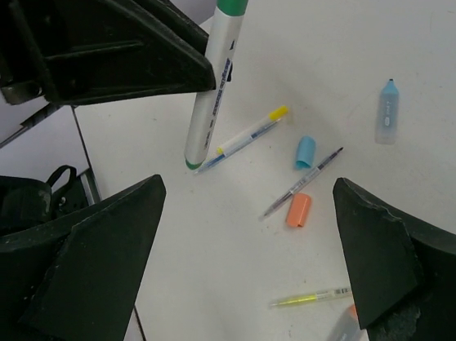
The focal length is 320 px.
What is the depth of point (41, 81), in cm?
15.5
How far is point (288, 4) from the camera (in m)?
0.606
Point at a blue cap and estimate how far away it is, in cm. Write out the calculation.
Location: (306, 151)
Edges: (302, 168), (308, 136)
Size in pixels = √((308 - 302)² + (168 - 136)²) = 33 px
True size ≈ 4.4 cm
Distance from the camera = focal length · true size / size in pixels = 320 · 4.4 / 33 = 42.7 cm
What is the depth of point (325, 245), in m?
0.381
